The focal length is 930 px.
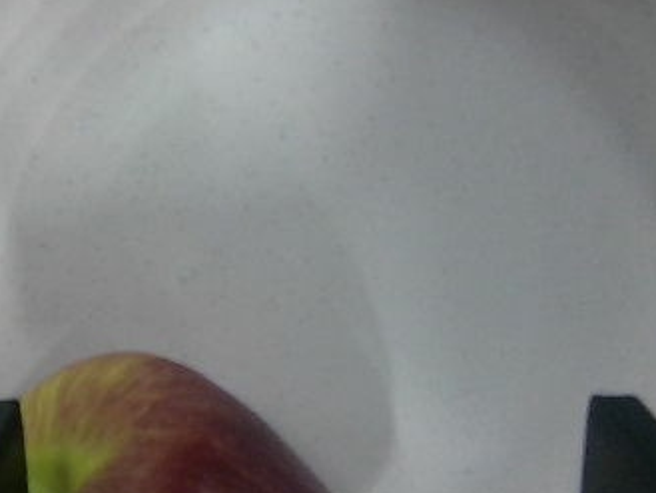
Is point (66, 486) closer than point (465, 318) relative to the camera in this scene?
Yes

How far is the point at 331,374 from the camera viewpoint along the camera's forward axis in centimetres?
19.4

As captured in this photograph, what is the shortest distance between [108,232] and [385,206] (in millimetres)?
54

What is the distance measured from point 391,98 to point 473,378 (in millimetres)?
61

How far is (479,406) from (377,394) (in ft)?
0.071

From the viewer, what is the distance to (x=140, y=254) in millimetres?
179

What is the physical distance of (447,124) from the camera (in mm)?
181

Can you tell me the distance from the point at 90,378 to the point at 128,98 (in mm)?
51

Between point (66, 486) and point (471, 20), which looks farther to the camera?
point (471, 20)

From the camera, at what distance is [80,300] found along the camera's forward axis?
180mm

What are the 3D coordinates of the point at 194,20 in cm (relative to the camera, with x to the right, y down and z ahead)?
(-2.4, -4.1, 16.6)

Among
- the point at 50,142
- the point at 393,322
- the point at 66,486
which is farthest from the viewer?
the point at 393,322

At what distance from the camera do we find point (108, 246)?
0.178 m

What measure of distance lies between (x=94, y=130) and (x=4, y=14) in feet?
0.095

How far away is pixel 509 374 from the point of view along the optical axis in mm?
199

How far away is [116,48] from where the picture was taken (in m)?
0.165

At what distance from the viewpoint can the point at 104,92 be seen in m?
0.168

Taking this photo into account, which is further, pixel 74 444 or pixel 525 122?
pixel 525 122

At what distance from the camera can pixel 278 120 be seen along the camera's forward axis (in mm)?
176

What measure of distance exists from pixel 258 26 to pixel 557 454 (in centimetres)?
11.0

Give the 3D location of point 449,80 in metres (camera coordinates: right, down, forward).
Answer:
(0.023, -0.031, 0.178)

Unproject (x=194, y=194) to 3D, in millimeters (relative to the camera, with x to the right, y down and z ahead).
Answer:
(-26, -10, 178)

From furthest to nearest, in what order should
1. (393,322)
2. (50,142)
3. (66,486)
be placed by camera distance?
1. (393,322)
2. (50,142)
3. (66,486)
